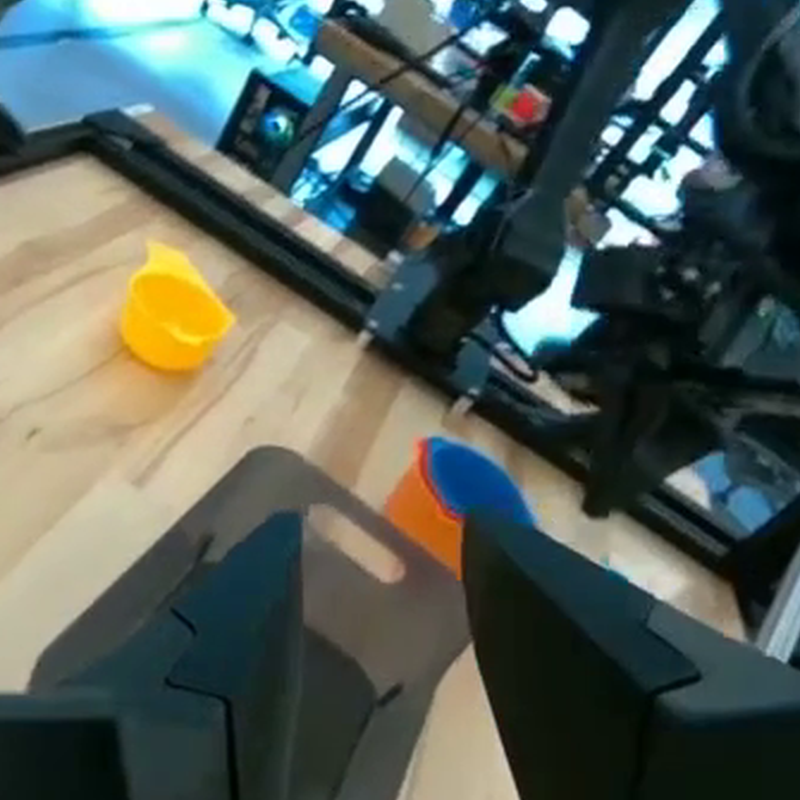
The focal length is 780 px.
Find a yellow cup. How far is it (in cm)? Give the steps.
Location: (177, 318)
Edge pixels: (130, 292), (220, 337)
Apparent size = √((220 - 130)² + (337 - 292)²) = 101 px
Real size ≈ 6.9 cm
Depth = focal length · real size / apparent size = 780 · 6.9 / 101 = 53.3 cm
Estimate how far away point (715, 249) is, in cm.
42.6
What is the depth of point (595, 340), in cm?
45.7
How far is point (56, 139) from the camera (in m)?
0.673
